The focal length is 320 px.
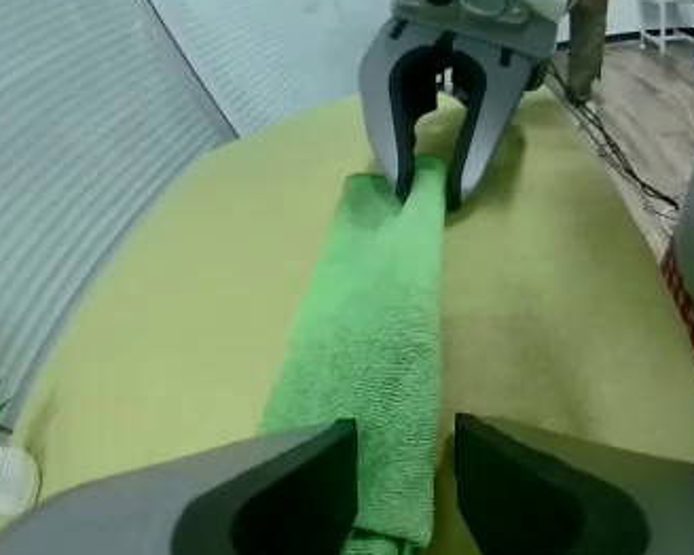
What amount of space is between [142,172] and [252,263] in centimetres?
44.4

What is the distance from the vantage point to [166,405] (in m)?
0.19

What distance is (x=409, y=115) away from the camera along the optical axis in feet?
0.64

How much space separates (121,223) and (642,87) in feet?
9.06

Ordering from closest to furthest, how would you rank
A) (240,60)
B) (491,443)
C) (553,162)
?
(491,443) < (553,162) < (240,60)

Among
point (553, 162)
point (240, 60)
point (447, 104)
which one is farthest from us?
point (240, 60)

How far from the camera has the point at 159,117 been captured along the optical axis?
554 millimetres

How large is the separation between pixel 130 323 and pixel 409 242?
0.926 ft

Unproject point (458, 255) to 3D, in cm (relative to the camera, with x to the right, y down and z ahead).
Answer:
(6.1, -1.2, 16.8)

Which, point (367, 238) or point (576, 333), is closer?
point (576, 333)

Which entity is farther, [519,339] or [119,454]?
[119,454]

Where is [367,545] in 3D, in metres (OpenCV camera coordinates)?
(0.004, 0.095, 0.095)

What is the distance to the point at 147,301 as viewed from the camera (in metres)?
0.30

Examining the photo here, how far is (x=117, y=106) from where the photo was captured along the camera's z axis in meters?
0.48

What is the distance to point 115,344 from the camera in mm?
278

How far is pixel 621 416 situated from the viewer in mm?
86

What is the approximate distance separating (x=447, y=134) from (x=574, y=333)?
0.680 feet

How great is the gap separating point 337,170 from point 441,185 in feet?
0.46

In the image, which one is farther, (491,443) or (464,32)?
(464,32)

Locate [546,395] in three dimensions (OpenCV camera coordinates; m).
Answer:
(0.075, 0.046, 0.104)

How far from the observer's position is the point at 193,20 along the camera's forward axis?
1.927 feet

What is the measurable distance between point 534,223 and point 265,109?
845 mm

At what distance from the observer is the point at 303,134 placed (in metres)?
0.41
